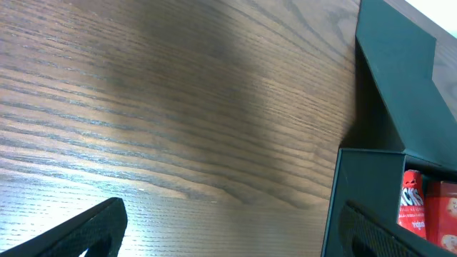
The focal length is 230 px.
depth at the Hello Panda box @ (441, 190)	29.3 centimetres
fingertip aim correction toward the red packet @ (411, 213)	22.7 centimetres right; 14.9 centimetres down
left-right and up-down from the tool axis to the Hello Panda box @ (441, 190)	27.0 centimetres right; 12.8 centimetres down
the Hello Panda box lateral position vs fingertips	27.0 centimetres right
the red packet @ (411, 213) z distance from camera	28.6 centimetres
